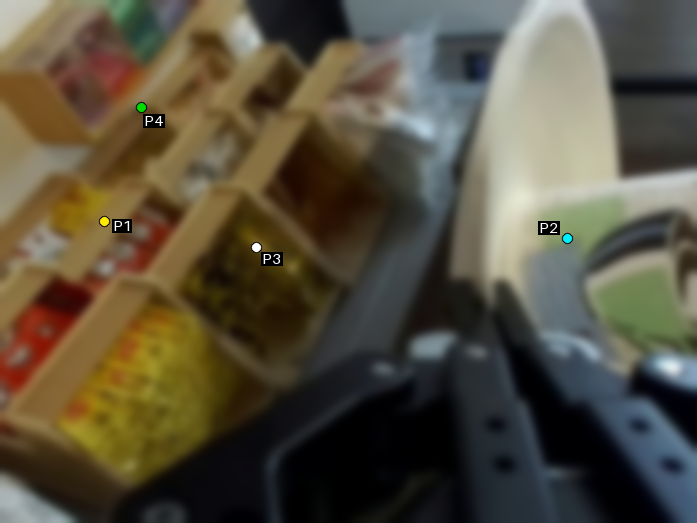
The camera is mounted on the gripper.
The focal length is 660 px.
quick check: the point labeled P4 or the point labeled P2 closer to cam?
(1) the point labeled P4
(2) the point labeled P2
(2) the point labeled P2
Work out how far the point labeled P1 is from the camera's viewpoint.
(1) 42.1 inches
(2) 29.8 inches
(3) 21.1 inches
(2) 29.8 inches
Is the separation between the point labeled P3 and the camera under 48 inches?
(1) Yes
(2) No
(1) Yes
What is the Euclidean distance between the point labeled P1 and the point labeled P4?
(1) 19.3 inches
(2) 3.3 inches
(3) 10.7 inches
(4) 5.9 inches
(3) 10.7 inches
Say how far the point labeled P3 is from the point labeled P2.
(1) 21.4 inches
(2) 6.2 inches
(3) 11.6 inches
(1) 21.4 inches
